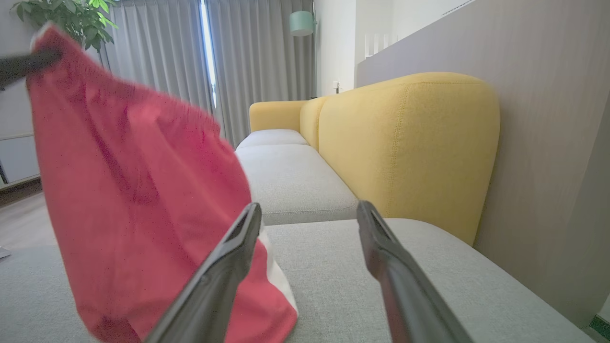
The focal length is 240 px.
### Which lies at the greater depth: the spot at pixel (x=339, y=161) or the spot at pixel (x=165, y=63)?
Probably the spot at pixel (x=165, y=63).

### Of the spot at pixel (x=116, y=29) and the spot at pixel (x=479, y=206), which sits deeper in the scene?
My answer is the spot at pixel (x=116, y=29).

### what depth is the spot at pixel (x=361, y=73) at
That's 1.70 meters.

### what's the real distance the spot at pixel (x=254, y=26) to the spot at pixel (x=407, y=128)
Somewhere around 3.49 meters.

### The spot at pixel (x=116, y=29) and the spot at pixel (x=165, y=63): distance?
Approximately 0.73 meters.

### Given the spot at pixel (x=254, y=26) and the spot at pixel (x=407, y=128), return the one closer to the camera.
The spot at pixel (x=407, y=128), by the look of it.

